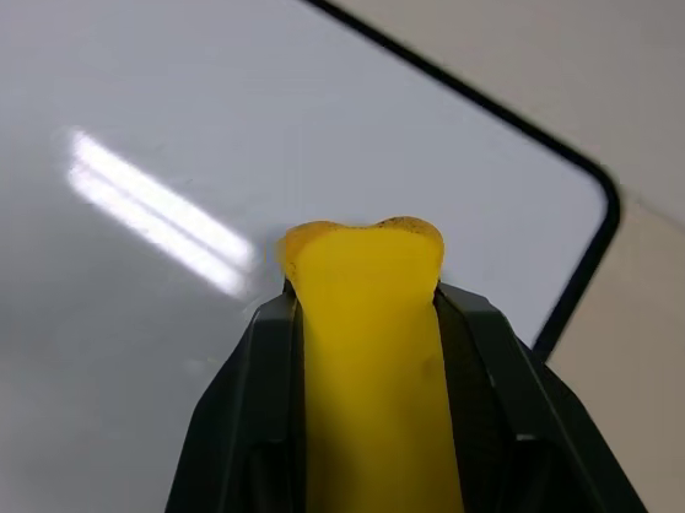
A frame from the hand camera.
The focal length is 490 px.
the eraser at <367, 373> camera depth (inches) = 3.4
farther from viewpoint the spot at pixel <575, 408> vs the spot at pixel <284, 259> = spot at pixel <284, 259>
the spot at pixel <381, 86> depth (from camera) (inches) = 5.3
